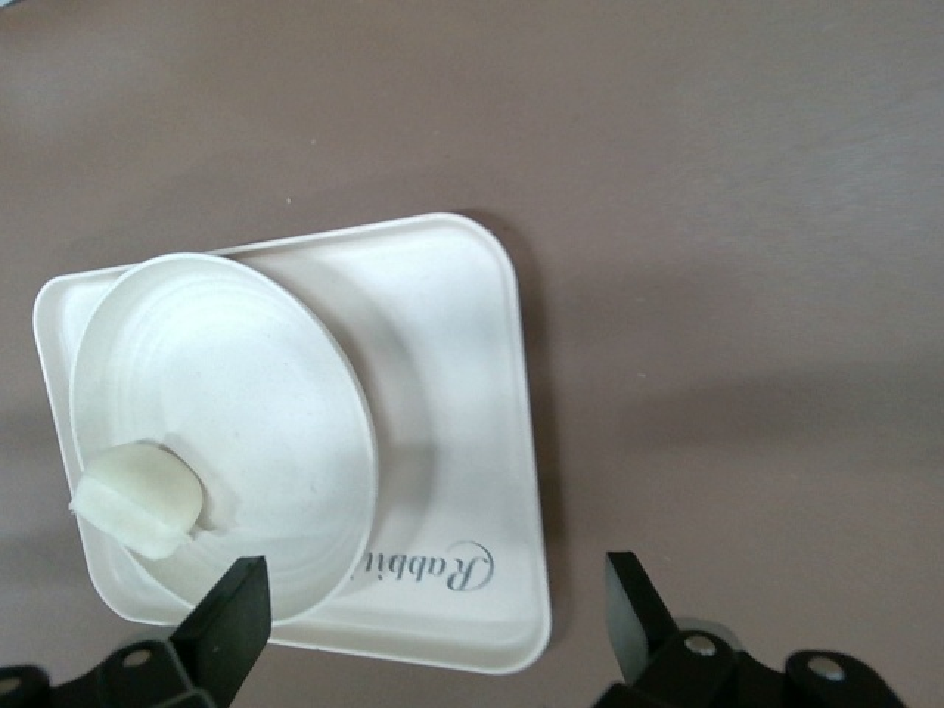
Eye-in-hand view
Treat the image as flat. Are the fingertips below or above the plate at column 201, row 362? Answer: below
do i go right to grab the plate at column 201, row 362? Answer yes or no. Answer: no
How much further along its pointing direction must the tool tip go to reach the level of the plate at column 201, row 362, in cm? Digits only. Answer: 16.2
